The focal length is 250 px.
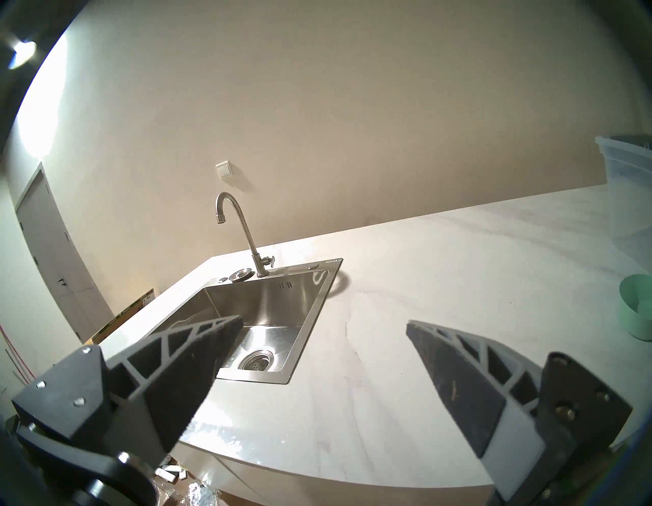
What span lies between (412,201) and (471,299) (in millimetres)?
796

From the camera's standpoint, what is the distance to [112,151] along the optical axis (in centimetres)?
135.3

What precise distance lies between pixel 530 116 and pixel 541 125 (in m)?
0.065

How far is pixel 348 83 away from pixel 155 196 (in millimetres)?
1275

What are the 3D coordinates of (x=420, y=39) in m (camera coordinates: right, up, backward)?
(0.389, 0.856, -0.856)

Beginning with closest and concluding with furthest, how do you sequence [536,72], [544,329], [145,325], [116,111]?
[544,329], [145,325], [536,72], [116,111]

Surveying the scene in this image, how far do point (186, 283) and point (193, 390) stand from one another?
3.412 feet

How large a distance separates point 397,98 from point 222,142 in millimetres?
861

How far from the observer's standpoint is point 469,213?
79.8cm

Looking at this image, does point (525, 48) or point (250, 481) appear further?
point (525, 48)

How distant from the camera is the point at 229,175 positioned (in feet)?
4.162

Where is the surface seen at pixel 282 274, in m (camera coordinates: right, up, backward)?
(-0.130, -0.070, -0.770)

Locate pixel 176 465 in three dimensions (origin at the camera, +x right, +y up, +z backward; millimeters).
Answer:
(-812, -1176, -1093)

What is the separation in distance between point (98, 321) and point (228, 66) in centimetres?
279.8

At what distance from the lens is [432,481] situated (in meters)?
0.199

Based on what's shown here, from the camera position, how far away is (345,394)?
0.332 m

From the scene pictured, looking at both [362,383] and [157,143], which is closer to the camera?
[362,383]

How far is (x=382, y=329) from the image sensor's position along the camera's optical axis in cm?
43.1

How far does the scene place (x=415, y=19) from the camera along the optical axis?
2.702 ft

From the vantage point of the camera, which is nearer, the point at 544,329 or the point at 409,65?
the point at 544,329

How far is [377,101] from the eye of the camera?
0.998 metres

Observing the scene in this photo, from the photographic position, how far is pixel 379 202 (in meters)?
1.177

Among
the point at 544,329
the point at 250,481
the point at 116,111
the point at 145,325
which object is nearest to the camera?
the point at 544,329
